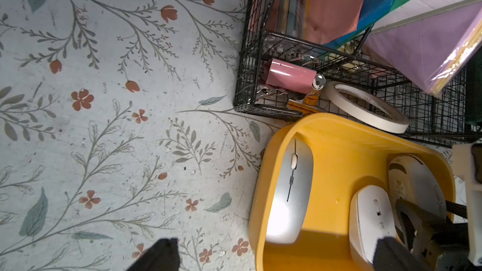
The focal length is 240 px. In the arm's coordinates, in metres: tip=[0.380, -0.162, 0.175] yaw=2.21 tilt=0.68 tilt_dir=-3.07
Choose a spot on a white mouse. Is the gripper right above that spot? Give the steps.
White mouse: at (371, 220)
Spot straight below the gripper: (208, 180)
Error right in the image ≈ 0.188 m
Error up in the image ≈ -0.052 m
Image right, in the arm's axes = (cos(yaw), sin(yaw)) = (cos(2.21), sin(2.21)) = (-0.597, 0.803)
Image up, in the arm's axes = (-sin(yaw), cos(yaw)) = (-0.803, -0.597)
Move = error right × image right + error up × image up = 0.188 × (-0.597, 0.803) + (-0.052) × (-0.803, -0.597) = (-0.070, 0.182) m
Target = tip + move = (0.380, -0.162) + (-0.070, 0.182) = (0.310, 0.020) m
Distance to move = √((-0.070)² + 0.182²) = 0.195 m
Lined up (within 0.02 m)? 0.195 ≥ 0.02, so no
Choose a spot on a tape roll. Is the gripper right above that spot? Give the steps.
Tape roll: at (392, 122)
Spot straight below the gripper: (208, 180)
Error right in the image ≈ 0.155 m
Error up in the image ≈ 0.054 m
Image right, in the arm's axes = (cos(yaw), sin(yaw)) = (cos(2.21), sin(2.21)) = (-0.597, 0.803)
Image up, in the arm's axes = (-sin(yaw), cos(yaw)) = (-0.803, -0.597)
Move = error right × image right + error up × image up = 0.155 × (-0.597, 0.803) + 0.054 × (-0.803, -0.597) = (-0.136, 0.092) m
Target = tip + move = (0.380, -0.162) + (-0.136, 0.092) = (0.244, -0.070) m
Distance to move = √((-0.136)² + 0.092²) = 0.164 m
Lined up (within 0.02 m)? 0.164 ≥ 0.02, so no
